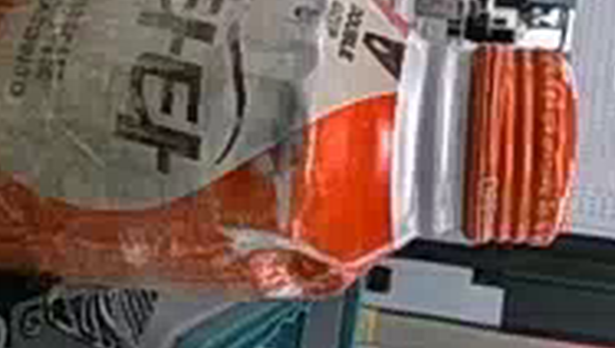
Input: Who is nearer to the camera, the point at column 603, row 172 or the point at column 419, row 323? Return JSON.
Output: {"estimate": "point at column 603, row 172"}
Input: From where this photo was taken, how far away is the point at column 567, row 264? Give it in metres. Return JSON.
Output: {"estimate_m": 1.41}
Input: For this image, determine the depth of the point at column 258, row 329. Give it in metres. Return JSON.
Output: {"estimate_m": 0.32}
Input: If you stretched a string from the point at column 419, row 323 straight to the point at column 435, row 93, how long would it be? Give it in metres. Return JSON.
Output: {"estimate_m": 2.21}
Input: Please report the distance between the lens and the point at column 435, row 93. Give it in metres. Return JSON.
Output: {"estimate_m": 0.13}
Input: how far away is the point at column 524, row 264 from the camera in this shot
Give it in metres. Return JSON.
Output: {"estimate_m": 1.43}
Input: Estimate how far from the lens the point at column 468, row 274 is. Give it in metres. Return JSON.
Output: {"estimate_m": 2.22}
